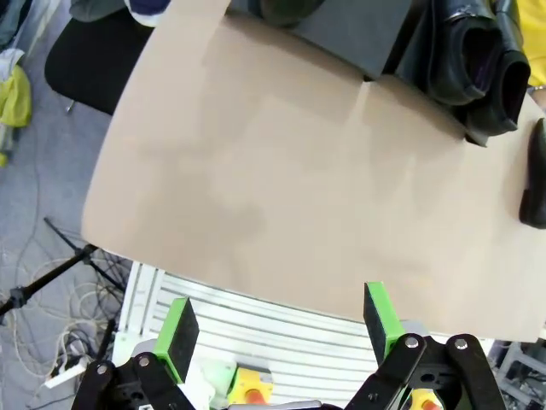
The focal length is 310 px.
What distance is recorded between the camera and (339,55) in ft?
1.15

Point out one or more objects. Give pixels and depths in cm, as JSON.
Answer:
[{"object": "loose shoe", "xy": [537, 175], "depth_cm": 53.0}, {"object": "stand", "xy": [358, 29], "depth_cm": 34.4}]

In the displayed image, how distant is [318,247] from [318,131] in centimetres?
16.4

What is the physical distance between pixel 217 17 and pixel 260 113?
153 mm

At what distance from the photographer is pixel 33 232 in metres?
1.09

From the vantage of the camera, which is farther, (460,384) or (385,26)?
(385,26)

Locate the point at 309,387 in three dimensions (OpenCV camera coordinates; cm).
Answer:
(7.2, 40.5, 62.5)

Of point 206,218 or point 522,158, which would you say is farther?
point 522,158

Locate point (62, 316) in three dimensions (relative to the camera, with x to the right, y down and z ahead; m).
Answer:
(-0.991, 0.492, 1.127)

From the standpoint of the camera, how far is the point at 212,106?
0.38 metres

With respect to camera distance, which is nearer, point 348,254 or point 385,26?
point 385,26

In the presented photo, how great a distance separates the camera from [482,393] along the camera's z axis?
0.06 metres

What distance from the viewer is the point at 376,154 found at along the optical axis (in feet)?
1.46

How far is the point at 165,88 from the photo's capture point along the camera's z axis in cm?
36.3

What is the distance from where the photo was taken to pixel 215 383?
1.820ft

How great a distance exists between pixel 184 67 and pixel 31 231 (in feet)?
4.14

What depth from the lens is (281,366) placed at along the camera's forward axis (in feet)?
1.97

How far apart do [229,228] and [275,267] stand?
85 mm
